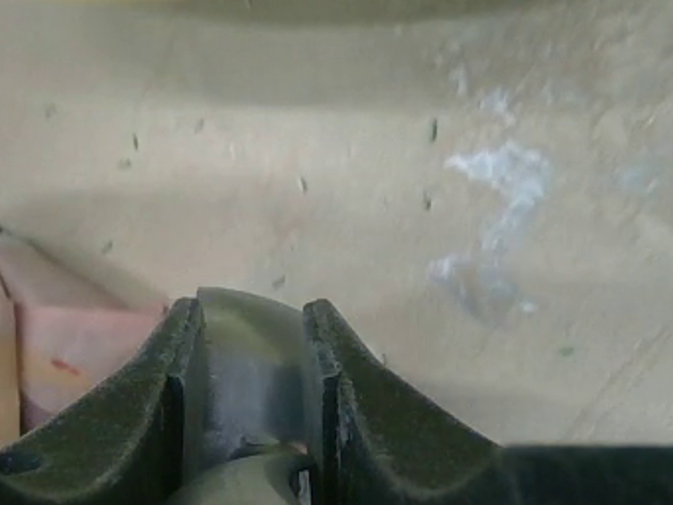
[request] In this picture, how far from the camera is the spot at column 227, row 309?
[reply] 13.5 cm
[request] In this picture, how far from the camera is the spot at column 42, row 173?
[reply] 34.1 cm
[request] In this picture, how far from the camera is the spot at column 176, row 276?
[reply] 31.3 cm
